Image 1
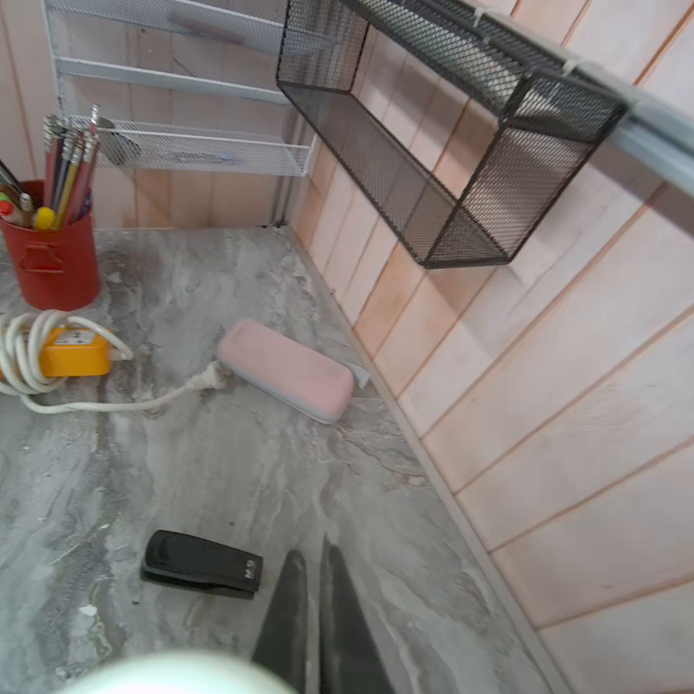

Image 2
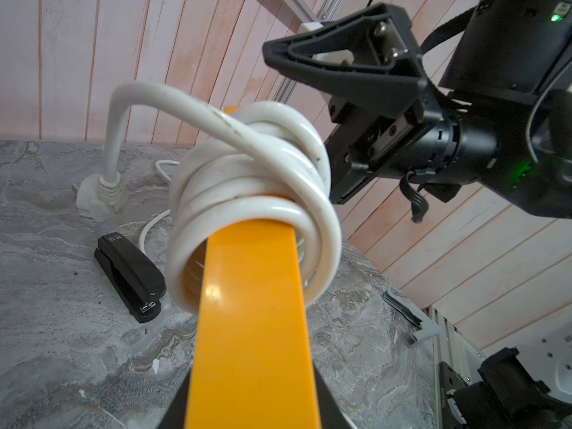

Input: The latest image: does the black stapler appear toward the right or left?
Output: Left
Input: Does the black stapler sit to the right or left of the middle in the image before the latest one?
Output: Left
